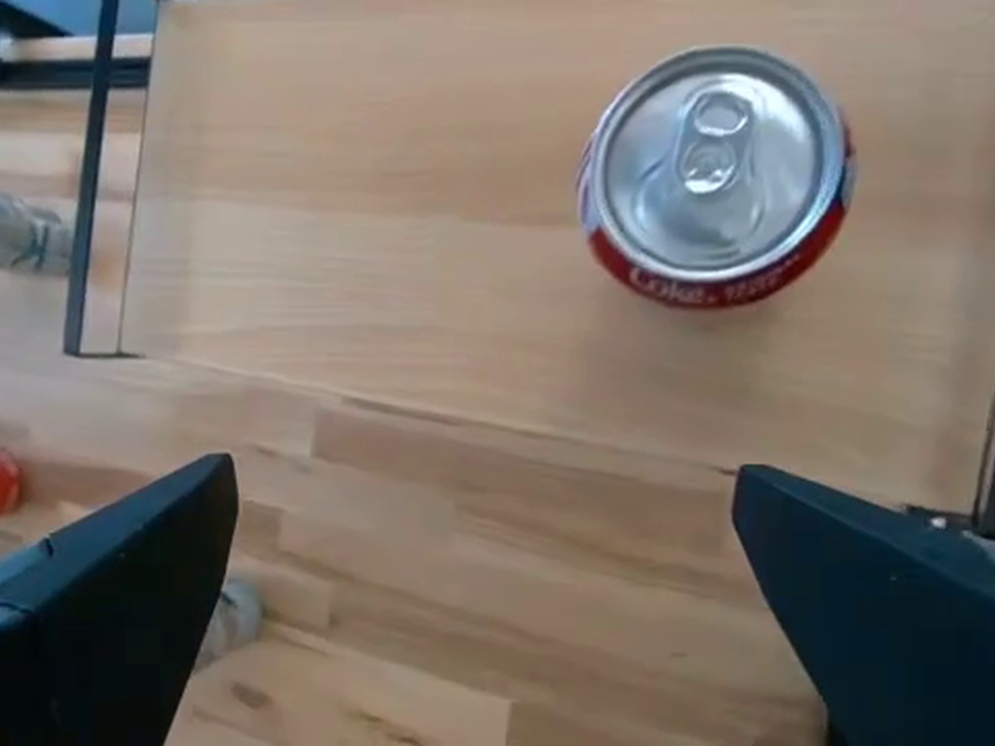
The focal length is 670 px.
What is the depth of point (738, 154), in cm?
15.1
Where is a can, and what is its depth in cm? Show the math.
Pixel: (718, 173)
Edges: (579, 178), (853, 178)
Apparent size = 853 − 579 = 274 px
Actual size ≈ 6.1 cm
Depth = focal length × actual size / apparent size = 670 × 6.1 / 274 = 14.9 cm
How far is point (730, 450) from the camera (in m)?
0.26
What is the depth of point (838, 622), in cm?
8.4
